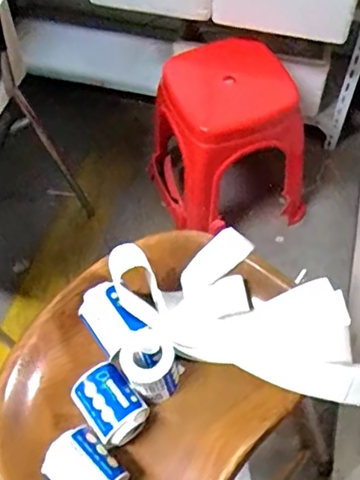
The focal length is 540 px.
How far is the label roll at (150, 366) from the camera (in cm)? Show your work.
Edge pixels: (132, 334), (171, 395)
Actual span ~ 7.8 cm
Span in pixels = sqrt((171 - 132)**2 + (395 - 334)**2) = 72 px
Depth = focal length * actual span / span in pixels = 540 * 7.8 / 72 = 58.5 cm
